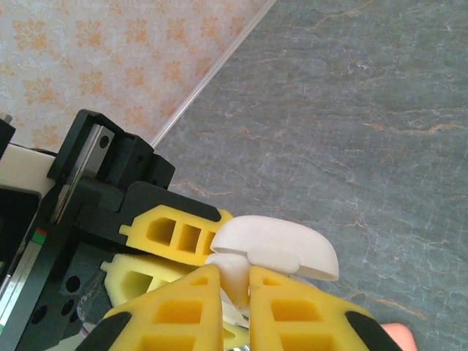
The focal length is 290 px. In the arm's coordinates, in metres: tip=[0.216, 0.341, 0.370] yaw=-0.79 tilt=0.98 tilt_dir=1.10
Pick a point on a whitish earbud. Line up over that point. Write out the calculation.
Whitish earbud: pixel (238, 278)
Where the gripper would land: (238, 280)
Error right in the picture ≈ 0.001 m
Error up in the picture ≈ 0.001 m
Picture right, in the arm's axes = (cos(yaw), sin(yaw)) = (cos(-0.79), sin(-0.79)) = (0.704, -0.710)
Picture up, in the arm's axes = (-sin(yaw), cos(yaw)) = (0.710, 0.704)
Move = error right · picture right + error up · picture up = 0.001 · (0.704, -0.710) + 0.001 · (0.710, 0.704) = (0.001, 0.000) m
Target = tip + move = (0.216, 0.341) + (0.001, 0.000) = (0.217, 0.341) m
Length of the move = √(0.001² + 0.000²) = 0.001 m
Lined up already (within 0.02 m)? 0.001 < 0.02, so yes
